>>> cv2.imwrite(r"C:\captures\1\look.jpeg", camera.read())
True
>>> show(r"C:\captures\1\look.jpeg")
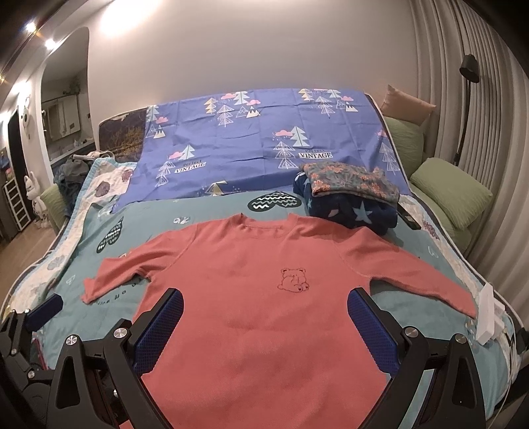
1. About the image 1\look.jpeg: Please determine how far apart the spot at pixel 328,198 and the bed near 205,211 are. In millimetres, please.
313
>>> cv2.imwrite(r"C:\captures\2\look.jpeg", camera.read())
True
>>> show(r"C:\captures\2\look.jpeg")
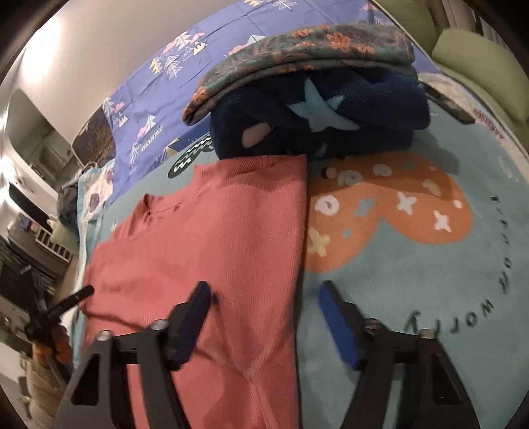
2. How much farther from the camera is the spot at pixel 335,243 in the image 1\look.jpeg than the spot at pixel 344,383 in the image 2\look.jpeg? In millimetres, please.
311
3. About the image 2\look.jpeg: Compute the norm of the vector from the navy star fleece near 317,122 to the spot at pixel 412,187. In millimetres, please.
87
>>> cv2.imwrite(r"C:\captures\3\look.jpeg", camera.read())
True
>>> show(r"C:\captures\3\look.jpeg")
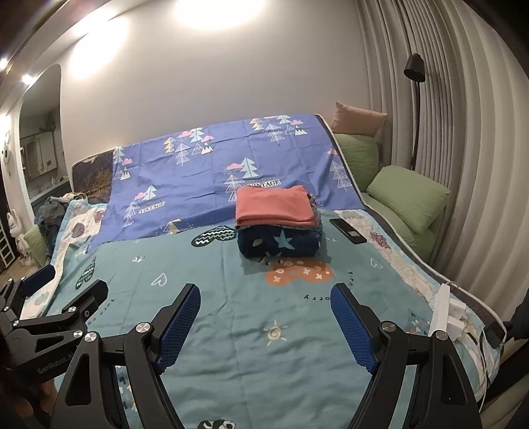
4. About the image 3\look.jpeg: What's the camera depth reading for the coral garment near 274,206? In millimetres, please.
486
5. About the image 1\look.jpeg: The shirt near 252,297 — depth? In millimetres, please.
297
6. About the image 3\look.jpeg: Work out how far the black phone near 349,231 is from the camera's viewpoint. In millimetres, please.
686
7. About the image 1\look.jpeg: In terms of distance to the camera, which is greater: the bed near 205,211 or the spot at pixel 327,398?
bed near 205,211
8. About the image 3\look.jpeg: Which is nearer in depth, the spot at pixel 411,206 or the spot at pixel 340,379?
spot at pixel 340,379
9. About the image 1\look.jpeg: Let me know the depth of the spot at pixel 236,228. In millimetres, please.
443
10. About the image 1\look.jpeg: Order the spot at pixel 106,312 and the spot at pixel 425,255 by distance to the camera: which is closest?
spot at pixel 106,312
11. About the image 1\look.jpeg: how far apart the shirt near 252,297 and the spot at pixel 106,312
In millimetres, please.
278
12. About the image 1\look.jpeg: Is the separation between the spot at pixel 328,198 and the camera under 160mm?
Nope.
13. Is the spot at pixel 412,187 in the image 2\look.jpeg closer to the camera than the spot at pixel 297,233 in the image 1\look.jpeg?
Yep.
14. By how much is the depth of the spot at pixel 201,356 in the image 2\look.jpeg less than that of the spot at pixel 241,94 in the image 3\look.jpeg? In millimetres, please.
1050
